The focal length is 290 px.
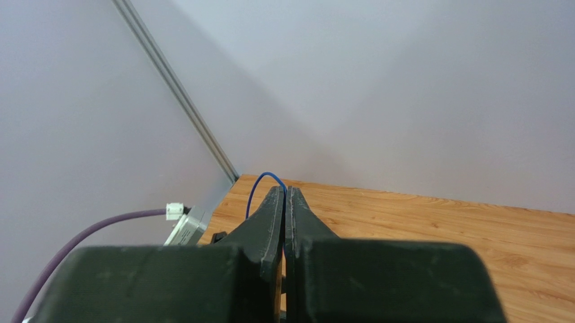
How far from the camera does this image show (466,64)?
0.50 meters

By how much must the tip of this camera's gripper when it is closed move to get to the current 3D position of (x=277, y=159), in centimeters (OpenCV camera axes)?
(-1.9, -1.9, 82.8)

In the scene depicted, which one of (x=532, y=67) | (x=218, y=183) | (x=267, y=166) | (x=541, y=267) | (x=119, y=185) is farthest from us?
(x=218, y=183)

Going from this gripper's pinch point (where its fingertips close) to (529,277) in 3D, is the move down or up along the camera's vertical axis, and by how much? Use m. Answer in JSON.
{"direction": "down", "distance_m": 0.207}

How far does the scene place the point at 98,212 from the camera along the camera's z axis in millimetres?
793

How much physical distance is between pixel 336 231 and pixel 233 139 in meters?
0.47

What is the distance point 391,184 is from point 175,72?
734 millimetres

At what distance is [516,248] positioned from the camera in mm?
593

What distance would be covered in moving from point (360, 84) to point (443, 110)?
17.5 centimetres

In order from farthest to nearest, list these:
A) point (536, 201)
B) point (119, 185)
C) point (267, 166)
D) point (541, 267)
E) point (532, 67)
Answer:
point (267, 166)
point (119, 185)
point (536, 201)
point (541, 267)
point (532, 67)

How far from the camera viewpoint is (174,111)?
0.96 m

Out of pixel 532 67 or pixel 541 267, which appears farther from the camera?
pixel 541 267

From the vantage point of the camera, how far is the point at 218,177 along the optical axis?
1.13m

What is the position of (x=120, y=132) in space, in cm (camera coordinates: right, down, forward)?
(-46.9, -8.1, 82.7)

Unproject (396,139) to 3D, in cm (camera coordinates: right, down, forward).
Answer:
(26.9, -4.9, 68.7)

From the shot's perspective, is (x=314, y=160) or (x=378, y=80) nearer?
(x=378, y=80)

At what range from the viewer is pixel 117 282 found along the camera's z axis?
3.2 cm

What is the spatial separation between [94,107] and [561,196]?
111.4 cm

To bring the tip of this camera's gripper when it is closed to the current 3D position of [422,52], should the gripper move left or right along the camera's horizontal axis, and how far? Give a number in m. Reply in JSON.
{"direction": "right", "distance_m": 0.254}

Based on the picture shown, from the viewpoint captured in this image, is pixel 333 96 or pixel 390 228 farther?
pixel 390 228

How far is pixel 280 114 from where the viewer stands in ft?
2.68

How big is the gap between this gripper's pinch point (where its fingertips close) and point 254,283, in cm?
10.1

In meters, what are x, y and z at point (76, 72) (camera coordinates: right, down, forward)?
(-0.530, -0.224, 0.731)

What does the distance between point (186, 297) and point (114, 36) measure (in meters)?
0.96

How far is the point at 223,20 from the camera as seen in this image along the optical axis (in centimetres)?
69.0

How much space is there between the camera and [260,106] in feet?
2.75

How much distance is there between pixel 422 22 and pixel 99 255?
583 mm
